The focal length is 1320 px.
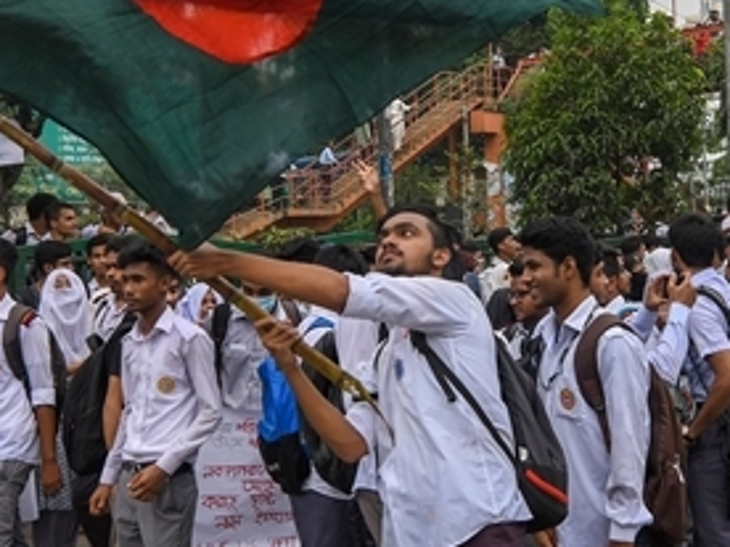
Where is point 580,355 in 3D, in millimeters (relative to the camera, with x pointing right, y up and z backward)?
(701, -267, -4414)

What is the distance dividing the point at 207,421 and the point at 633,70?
39.0ft

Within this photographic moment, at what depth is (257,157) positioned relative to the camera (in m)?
3.16

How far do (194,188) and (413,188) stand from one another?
853 inches

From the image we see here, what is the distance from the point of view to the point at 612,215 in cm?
1653

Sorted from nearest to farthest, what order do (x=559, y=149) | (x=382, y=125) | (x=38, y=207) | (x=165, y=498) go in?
(x=165, y=498) → (x=38, y=207) → (x=382, y=125) → (x=559, y=149)

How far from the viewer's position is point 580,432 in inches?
177

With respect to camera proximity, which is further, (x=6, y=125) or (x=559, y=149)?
(x=559, y=149)

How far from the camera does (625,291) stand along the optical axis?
9685 millimetres

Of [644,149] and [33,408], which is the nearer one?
[33,408]

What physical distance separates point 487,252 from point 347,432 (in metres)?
9.51

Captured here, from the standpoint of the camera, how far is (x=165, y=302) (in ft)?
17.6

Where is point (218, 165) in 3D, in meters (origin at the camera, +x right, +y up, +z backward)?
(-0.35, 0.26, -3.12)

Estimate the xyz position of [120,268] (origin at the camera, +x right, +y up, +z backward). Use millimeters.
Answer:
(-982, 20, -5232)

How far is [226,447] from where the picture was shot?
6035 mm

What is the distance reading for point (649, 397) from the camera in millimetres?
4572

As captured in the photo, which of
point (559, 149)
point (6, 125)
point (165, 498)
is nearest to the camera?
point (6, 125)

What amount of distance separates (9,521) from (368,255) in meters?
2.99

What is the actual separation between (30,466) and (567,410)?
8.69 ft

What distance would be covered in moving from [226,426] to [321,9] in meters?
3.06

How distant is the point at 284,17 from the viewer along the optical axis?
334 cm

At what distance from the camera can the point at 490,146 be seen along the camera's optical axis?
26455mm
